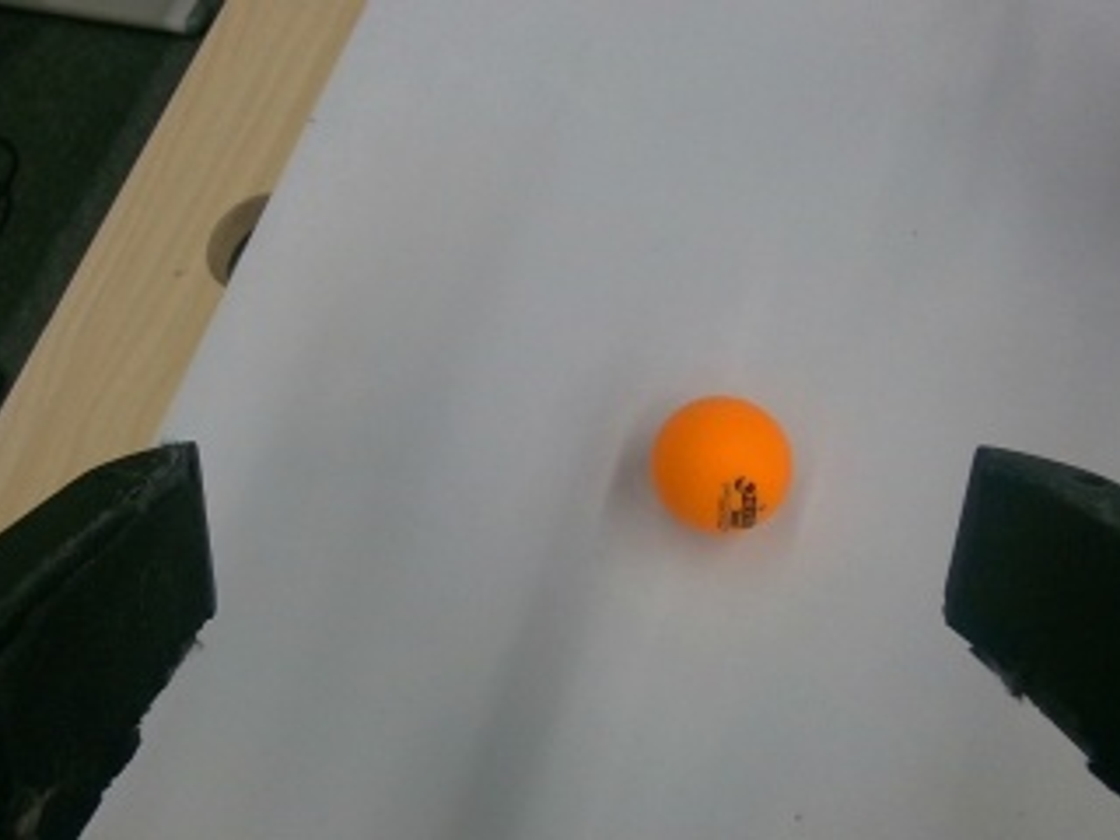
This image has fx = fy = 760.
[request] Where would you grab the wooden strip, its left or right side, to pull it in toward the middle of the image?
[reply] right
[request] To stop the wooden strip from being pushed sideways into the ball, which side of the wooden strip should a stopper go on, right or left, as the camera sees it?
[reply] right
[request] If this photo were flipped upside down, would the wooden strip appear below the ball?
[reply] yes
